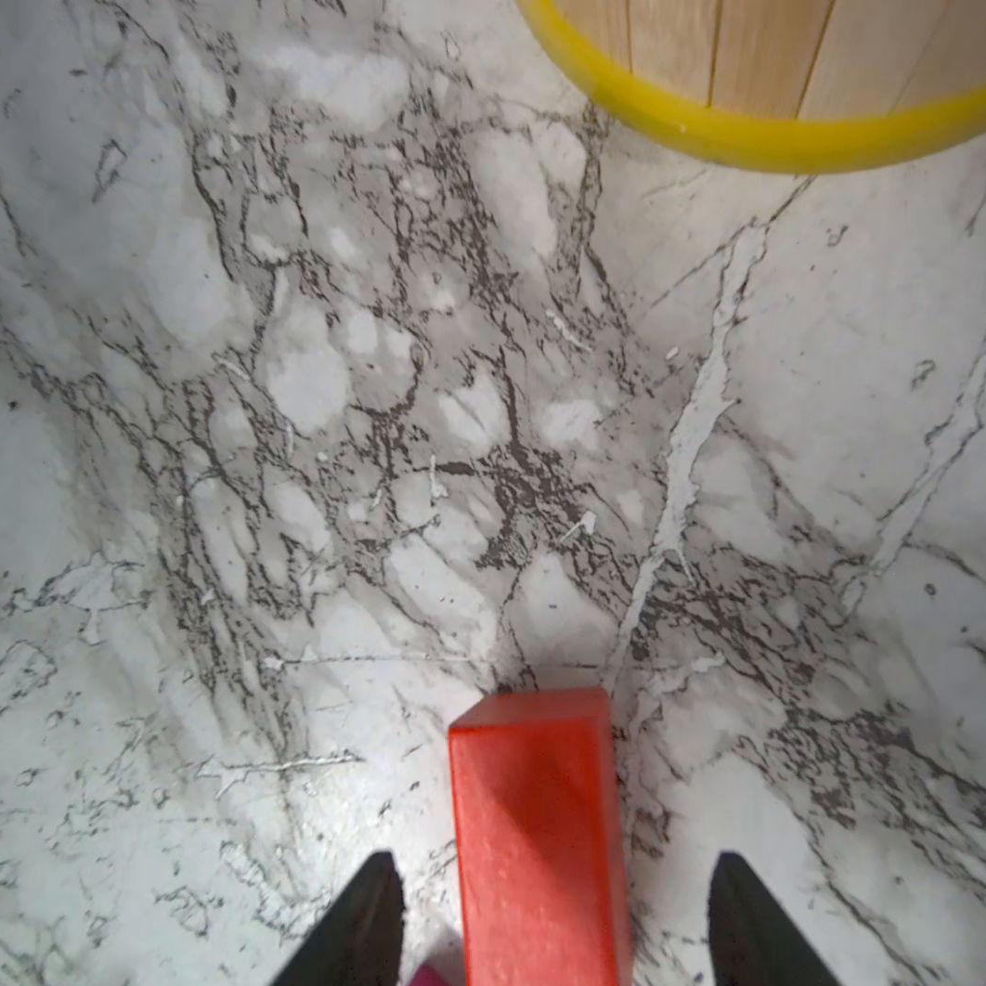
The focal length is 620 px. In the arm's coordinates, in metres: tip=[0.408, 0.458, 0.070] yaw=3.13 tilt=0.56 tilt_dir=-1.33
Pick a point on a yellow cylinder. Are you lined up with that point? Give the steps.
Yellow cylinder: at (803, 86)
Where the gripper would land: (571, 833)
Offset right in the image ≈ 0.045 m
Offset up in the image ≈ 0.131 m
Image right, in the arm's axes = (cos(yaw), sin(yaw)) = (cos(3.13), sin(3.13)) = (-1.000, 0.012)
Image up, in the arm's axes = (-sin(yaw), cos(yaw)) = (-0.012, -1.000)
Move = offset right × image right + offset up × image up = 0.045 × (-1.000, 0.012) + 0.131 × (-0.012, -1.000) = (-0.047, -0.130) m
Target = tip + move = (0.408, 0.458) + (-0.047, -0.130) = (0.361, 0.328) m
Distance to move = √((-0.047)² + (-0.130)²) = 0.138 m
Lined up (within 0.02 m)? 0.138 ≥ 0.02, so no
